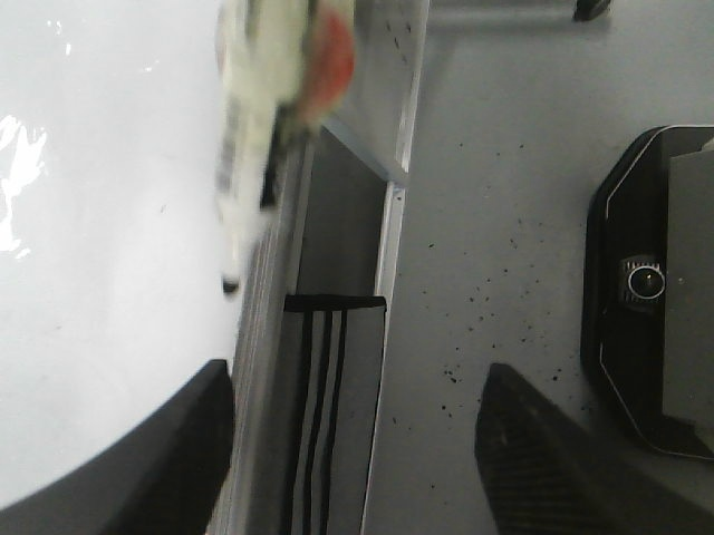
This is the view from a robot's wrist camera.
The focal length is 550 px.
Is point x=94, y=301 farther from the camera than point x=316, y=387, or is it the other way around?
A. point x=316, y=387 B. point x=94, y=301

A

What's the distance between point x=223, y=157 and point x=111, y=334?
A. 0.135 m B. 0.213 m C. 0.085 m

A

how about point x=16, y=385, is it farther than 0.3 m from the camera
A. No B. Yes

A

